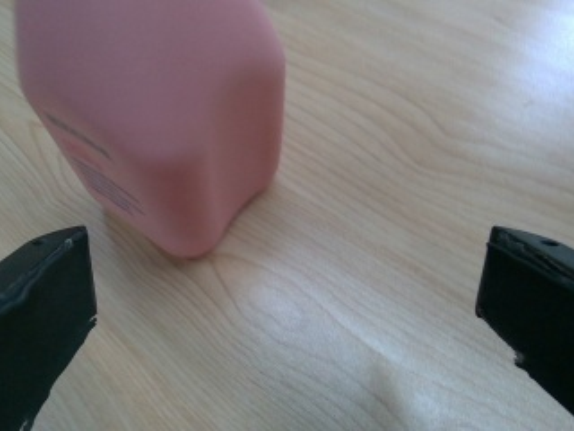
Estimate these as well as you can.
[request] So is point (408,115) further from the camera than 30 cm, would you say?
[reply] No.
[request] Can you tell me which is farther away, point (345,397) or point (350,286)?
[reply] When point (345,397) and point (350,286) are compared by camera distance, the farther is point (350,286).
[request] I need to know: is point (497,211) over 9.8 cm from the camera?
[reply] Yes.
